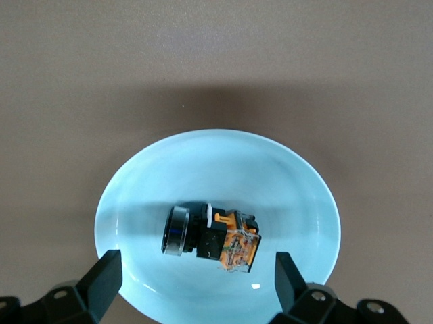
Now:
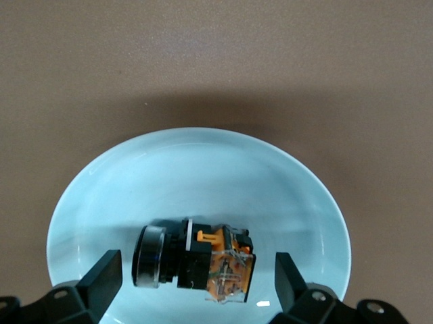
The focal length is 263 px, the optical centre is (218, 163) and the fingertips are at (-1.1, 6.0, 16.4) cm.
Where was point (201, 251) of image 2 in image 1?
[218, 229]
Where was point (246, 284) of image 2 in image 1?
[251, 258]
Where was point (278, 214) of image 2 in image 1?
[282, 202]
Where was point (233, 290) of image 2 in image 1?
[240, 262]
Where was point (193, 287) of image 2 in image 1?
[209, 257]
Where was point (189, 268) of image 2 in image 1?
[208, 241]
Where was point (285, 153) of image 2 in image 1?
[291, 151]
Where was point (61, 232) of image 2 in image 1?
[106, 208]
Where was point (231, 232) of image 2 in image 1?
[240, 216]
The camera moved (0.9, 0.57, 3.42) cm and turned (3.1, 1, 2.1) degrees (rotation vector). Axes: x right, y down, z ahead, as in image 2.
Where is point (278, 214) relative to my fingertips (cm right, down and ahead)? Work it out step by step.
In image 1: (282, 202)
Lens distortion: small
Without the rotation = (282, 202) rotated by (-3.1, -1, -2.1) degrees = (279, 214)
Shift in x = 279 - 278 = 1 px, too small to triangulate
Depth by eye ~ 16.9 cm
Right of the camera = (x - centre x) * depth / focal length = (278 - 218) * 16.9 / 263 = 3.9 cm
Down from the camera = (y - centre y) * depth / focal length = (214 - 163) * 16.9 / 263 = 3.3 cm
Offset = (right, down, depth) - fingertips = (3.9, 3.3, 16.9) - (-1.1, 6.0, 16.4) = (5.0, -2.7, 0.5) cm
Between the fingers? no
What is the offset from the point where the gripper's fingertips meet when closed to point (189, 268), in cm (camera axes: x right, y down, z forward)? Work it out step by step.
In image 1: (208, 241)
Lens distortion: small, but the point shifts too little to triangulate reliably
Depth by eye ~ 14.9 cm
Right of the camera = (x - centre x) * depth / focal length = (189 - 218) * 14.9 / 263 = -1.6 cm
Down from the camera = (y - centre y) * depth / focal length = (268 - 163) * 14.9 / 263 = 5.9 cm
Offset = (right, down, depth) - fingertips = (-1.6, 5.9, 14.9) - (-1.1, 6.0, 16.4) = (-0.5, -0.1, -1.5) cm
Between the fingers? yes
